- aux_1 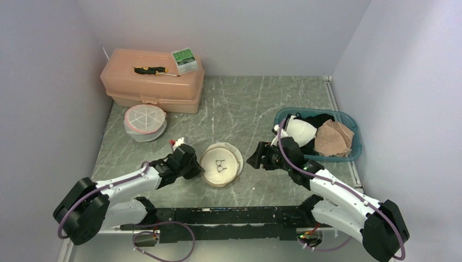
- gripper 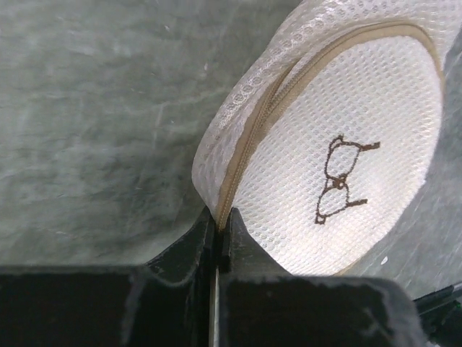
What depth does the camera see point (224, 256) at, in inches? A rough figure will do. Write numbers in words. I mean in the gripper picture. Three inches
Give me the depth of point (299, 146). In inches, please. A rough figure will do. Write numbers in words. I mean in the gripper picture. Six inches
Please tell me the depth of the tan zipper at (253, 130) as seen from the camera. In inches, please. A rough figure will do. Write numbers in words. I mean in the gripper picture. Five inches
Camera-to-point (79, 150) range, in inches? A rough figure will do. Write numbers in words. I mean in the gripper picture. Five inches
